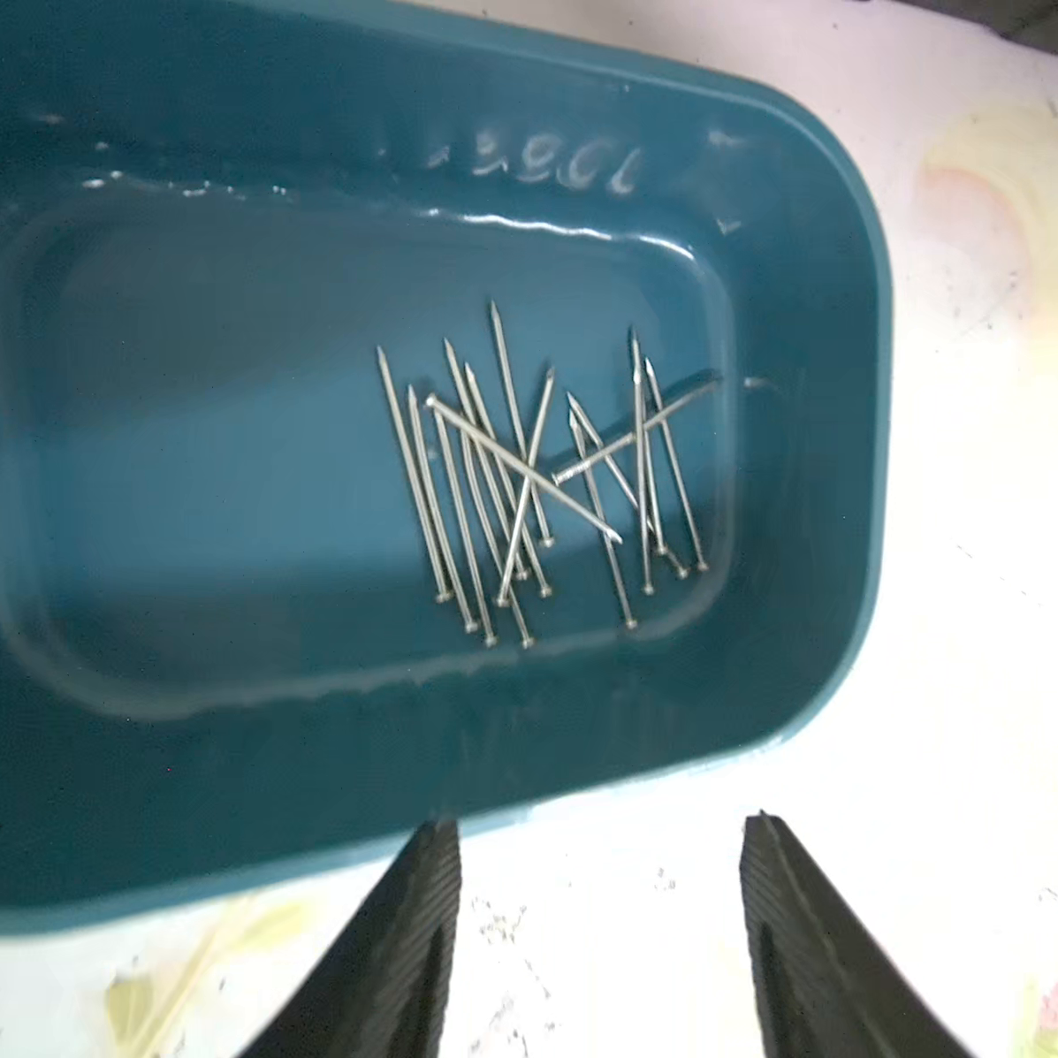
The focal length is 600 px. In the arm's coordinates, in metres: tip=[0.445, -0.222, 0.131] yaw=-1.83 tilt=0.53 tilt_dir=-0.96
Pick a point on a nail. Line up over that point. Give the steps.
Nail: at (444, 594)
Going straight down, the gripper lands at: (485, 657)
Offset right in the picture ≈ -0.013 m
Offset up in the picture ≈ 0.021 m
Picture right, in the arm's axes = (cos(yaw), sin(yaw)) = (cos(-1.83), sin(-1.83)) = (-0.256, -0.967)
Picture up, in the arm's axes = (-sin(yaw), cos(yaw)) = (0.967, -0.256)
Move = offset right × picture right + offset up × picture up = -0.013 × (-0.256, -0.967) + 0.021 × (0.967, -0.256) = (0.024, 0.007) m
Goal = tip + move = (0.445, -0.222) + (0.024, 0.007) = (0.469, -0.215) m
Distance to move = √(0.024² + 0.007²) = 0.025 m
Lined up to begin with (within 0.02 m)? 0.025 ≥ 0.02, so no
